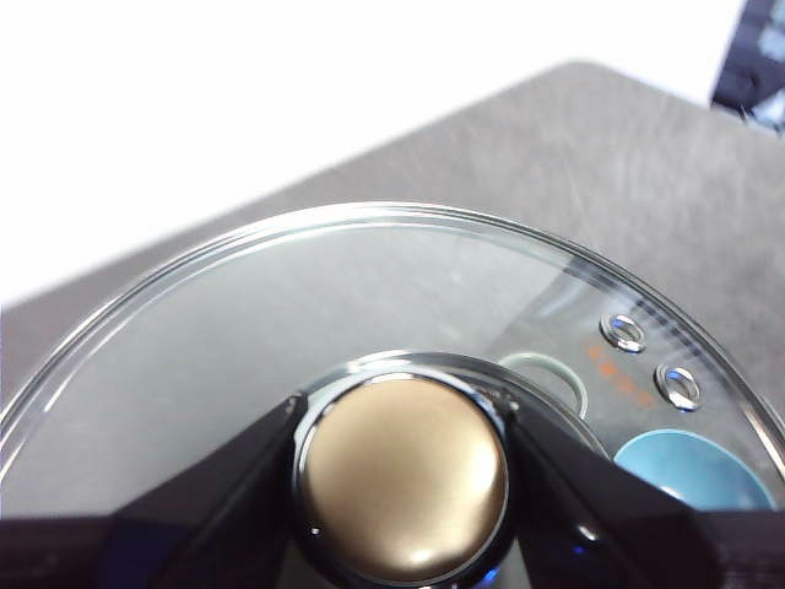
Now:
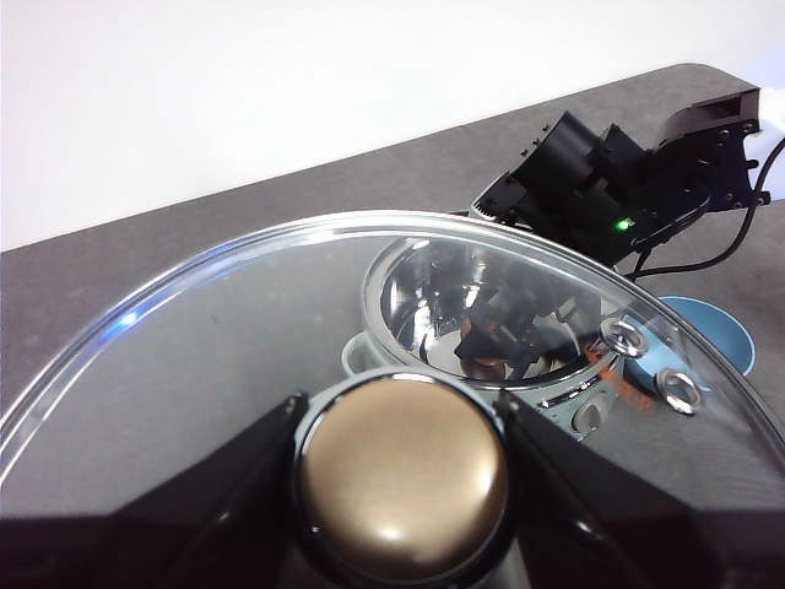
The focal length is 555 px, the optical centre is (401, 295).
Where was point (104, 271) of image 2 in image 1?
out of view
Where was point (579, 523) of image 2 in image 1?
on the gripper
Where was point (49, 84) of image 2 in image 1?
out of view
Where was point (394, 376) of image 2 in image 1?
moved
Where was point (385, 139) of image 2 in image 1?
[232, 200]
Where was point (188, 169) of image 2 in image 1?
out of view
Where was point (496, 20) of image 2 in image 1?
[354, 35]
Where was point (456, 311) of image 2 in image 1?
out of view
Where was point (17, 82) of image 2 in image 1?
out of view
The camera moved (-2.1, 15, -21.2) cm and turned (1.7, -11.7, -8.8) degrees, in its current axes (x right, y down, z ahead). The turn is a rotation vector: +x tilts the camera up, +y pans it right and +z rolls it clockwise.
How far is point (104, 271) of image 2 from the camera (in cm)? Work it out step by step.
Same point in image 1: out of view, so can't triangulate
Depth ≈ 77.6 cm
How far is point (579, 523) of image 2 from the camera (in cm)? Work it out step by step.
Same point in image 1: it moves with the camera, so can't triangulate
Depth ≈ 8.3 cm
